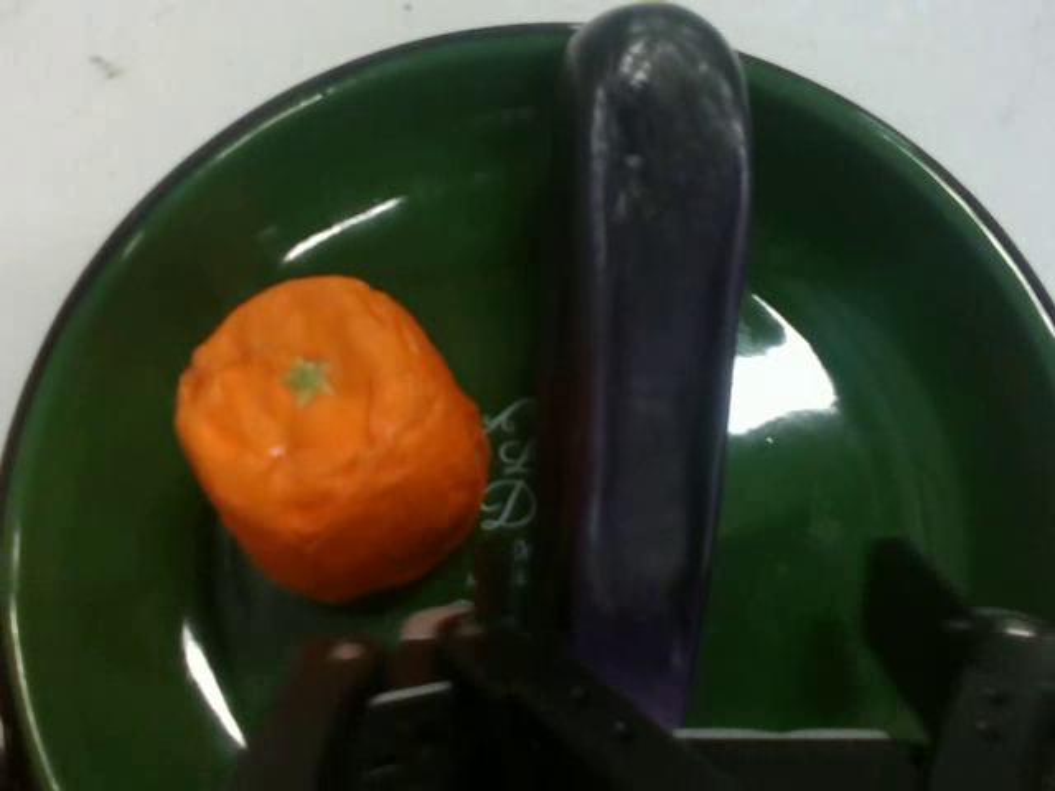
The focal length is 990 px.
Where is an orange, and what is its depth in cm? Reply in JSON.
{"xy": [328, 434], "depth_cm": 18.2}
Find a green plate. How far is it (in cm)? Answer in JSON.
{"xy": [890, 478], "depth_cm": 22.2}
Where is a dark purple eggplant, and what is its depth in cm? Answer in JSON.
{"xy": [647, 346], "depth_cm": 18.6}
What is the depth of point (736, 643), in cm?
21.6
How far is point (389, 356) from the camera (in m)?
0.188
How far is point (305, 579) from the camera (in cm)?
19.4
